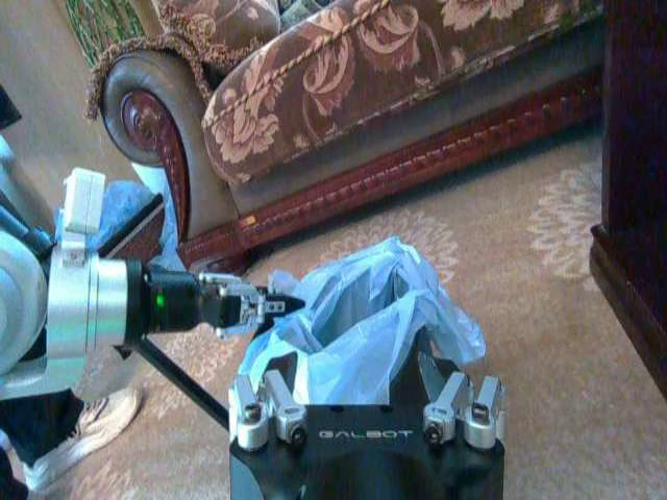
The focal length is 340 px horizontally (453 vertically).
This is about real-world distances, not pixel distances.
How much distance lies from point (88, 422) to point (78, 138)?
6.591ft

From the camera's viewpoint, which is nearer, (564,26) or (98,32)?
(564,26)

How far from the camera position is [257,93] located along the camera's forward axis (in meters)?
0.85

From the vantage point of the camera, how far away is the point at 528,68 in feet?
2.60

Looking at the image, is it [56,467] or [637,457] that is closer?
[637,457]

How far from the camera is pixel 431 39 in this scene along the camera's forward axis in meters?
0.73

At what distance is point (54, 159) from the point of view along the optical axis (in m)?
2.12

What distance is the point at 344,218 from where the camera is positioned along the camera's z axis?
115.2cm

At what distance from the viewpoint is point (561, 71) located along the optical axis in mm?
788

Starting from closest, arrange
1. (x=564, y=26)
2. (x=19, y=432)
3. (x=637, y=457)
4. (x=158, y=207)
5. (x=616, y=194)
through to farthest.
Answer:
(x=637, y=457), (x=616, y=194), (x=564, y=26), (x=19, y=432), (x=158, y=207)

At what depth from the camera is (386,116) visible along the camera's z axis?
0.82m

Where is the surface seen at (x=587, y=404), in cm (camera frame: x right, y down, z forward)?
(35.4, 15.7, 47.6)

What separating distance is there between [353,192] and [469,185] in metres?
0.33

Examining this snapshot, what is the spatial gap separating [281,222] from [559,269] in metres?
0.73

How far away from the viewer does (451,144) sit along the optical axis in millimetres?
883

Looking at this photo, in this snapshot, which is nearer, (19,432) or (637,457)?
(637,457)

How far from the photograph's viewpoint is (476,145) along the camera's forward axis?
0.87m

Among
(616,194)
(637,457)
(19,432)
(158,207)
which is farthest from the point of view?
(158,207)

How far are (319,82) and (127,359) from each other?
36.53 inches

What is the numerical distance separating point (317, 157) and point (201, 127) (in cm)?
34.5

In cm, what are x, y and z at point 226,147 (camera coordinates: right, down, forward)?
(-29.5, -22.0, 90.7)

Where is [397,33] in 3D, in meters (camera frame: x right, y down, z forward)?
(0.133, -0.367, 0.740)
